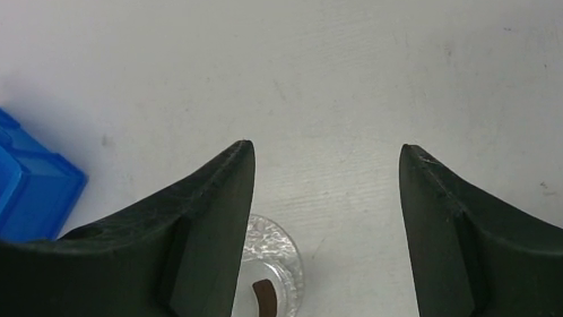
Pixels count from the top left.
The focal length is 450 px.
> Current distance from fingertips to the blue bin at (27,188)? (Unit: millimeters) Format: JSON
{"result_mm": 418}
